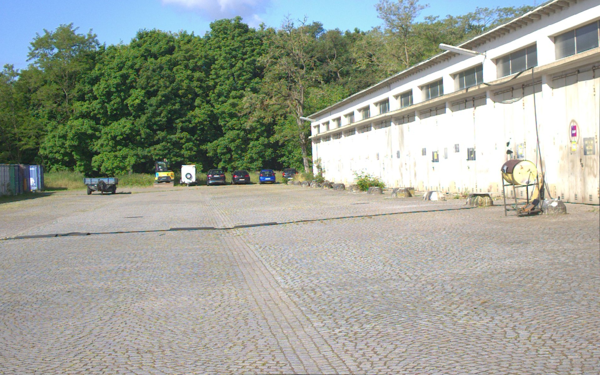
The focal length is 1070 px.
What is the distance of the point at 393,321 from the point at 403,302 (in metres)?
1.41

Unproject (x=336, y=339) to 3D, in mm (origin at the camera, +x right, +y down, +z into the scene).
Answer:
(341, 1366, 9435)

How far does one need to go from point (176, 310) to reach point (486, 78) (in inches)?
1163

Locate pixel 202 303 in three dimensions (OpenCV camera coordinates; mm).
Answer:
(-1095, 1370, 12283)

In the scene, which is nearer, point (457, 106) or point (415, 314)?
point (415, 314)

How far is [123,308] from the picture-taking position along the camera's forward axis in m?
11.9

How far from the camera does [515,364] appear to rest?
25.9ft

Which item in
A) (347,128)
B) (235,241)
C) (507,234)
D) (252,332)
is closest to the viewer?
(252,332)

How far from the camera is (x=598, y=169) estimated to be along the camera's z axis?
28.5 m

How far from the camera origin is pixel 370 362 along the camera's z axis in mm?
8258

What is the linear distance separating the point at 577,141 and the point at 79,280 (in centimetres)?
1849

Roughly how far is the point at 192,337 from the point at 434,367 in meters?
2.77

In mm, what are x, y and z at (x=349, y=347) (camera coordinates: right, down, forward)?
(439, 1377, 9098)

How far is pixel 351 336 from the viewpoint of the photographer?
378 inches

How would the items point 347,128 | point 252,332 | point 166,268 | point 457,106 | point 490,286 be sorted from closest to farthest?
point 252,332 < point 490,286 < point 166,268 < point 457,106 < point 347,128

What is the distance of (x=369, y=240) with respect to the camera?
844 inches

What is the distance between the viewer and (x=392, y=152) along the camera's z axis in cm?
5871

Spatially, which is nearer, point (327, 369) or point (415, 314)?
point (327, 369)

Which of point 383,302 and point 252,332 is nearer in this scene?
point 252,332

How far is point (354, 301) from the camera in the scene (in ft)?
39.5

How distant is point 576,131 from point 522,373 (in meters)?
23.6

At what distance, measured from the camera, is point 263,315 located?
11.3 m

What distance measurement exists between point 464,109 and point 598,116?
1439cm
